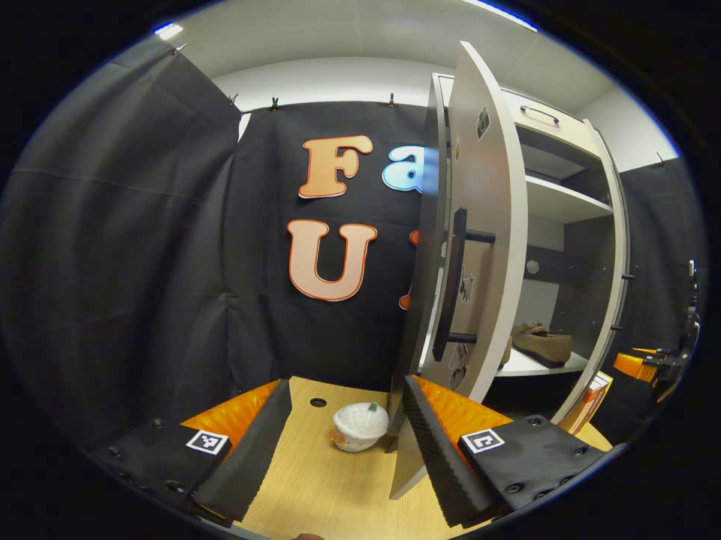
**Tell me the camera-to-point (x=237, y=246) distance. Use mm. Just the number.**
821

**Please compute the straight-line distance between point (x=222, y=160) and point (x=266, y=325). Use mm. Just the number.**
810

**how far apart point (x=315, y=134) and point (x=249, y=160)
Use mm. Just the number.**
301

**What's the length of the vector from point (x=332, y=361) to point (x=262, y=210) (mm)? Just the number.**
714

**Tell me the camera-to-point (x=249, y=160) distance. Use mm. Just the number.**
830

